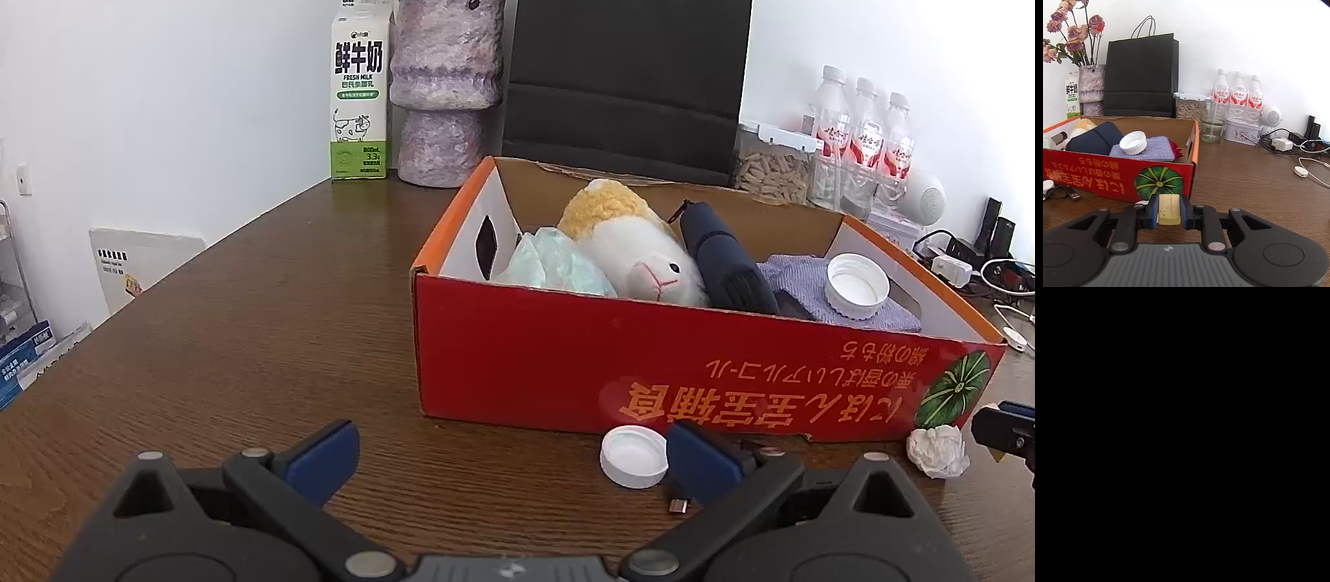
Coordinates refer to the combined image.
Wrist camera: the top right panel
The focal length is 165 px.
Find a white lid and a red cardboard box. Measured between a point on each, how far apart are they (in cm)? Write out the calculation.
White lid: at (1133, 142), depth ≈ 24.5 cm
Red cardboard box: at (1091, 168), depth ≈ 19.6 cm
Difference in the image plane ≈ 5.9 cm
Depth difference = 24.5 - 19.6 = 4.9 cm
Total distance = √(difference in the image plane² + depth difference²) = √(5.9² + 4.9²) = 7.7 cm
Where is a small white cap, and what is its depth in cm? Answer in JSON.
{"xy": [1045, 186], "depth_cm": 21.1}
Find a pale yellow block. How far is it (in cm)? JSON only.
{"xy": [1169, 210], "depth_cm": 11.6}
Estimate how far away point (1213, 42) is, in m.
0.471
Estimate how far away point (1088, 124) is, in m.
0.313
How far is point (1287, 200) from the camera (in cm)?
22.4
